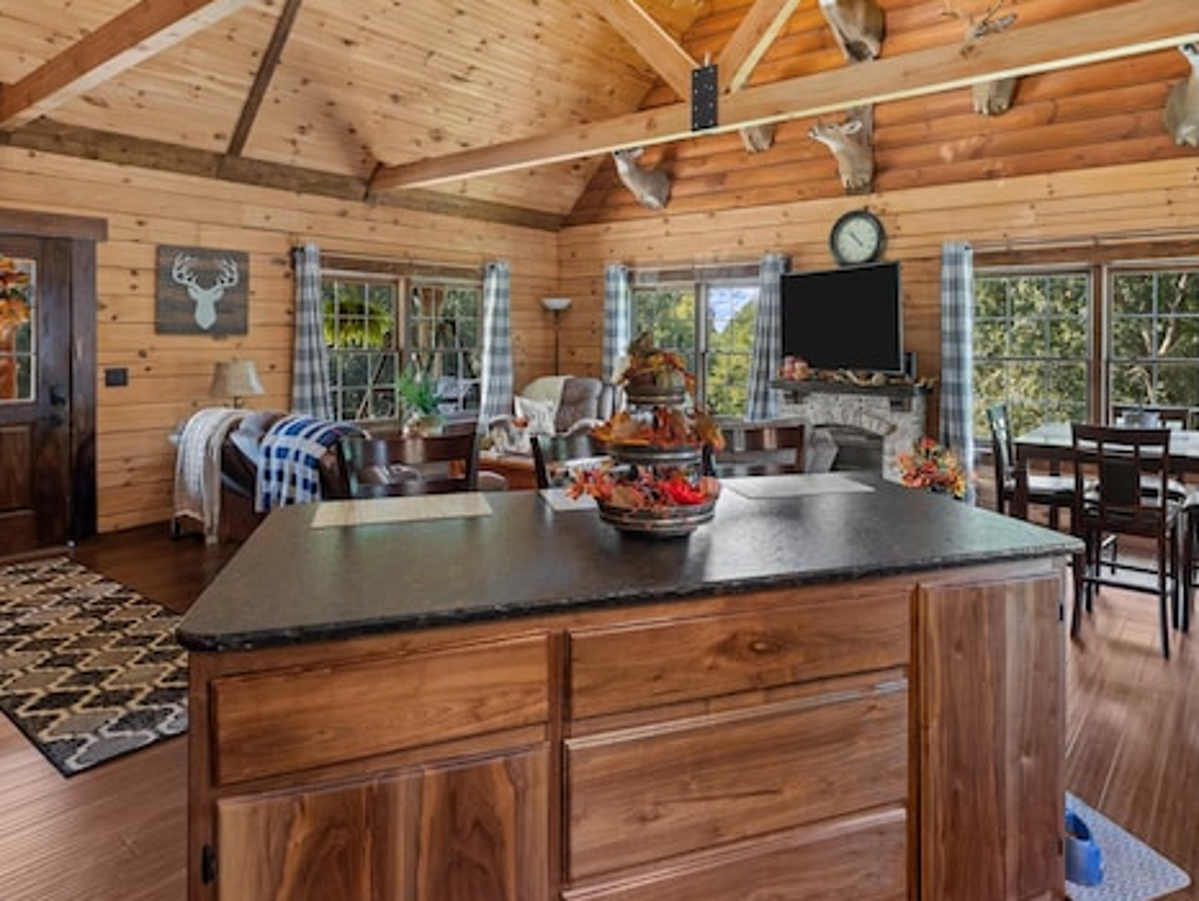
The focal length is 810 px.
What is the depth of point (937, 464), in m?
2.758
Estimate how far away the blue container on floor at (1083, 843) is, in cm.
206.2
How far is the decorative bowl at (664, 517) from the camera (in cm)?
185.7
